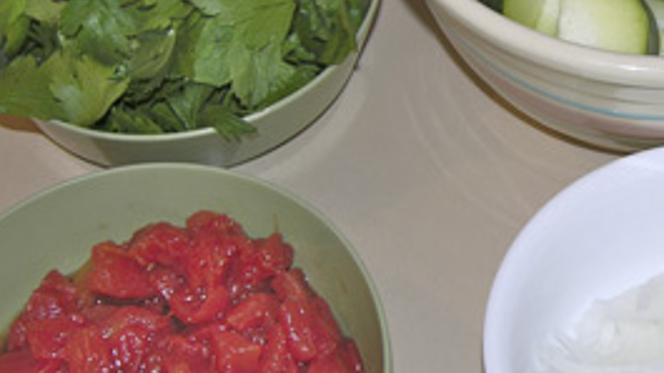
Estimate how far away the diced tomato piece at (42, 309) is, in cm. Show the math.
Endpoints: (73, 277), (27, 350)
True size ≈ 2.8 cm
Apparent size = √((73 - 27)² + (350 - 277)²) = 86 px
Focal length ≈ 1310 px
Distance from the camera = focal length · true size / apparent size = 1310 · 2.8 / 86 = 42.7 cm
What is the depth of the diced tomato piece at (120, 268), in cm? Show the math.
Endpoints: (82, 279), (153, 279)
True size ≈ 2.3 cm
Apparent size = 153 - 82 = 71 px
Distance from the camera = focal length · true size / apparent size = 1310 · 2.3 / 71 = 42.4 cm
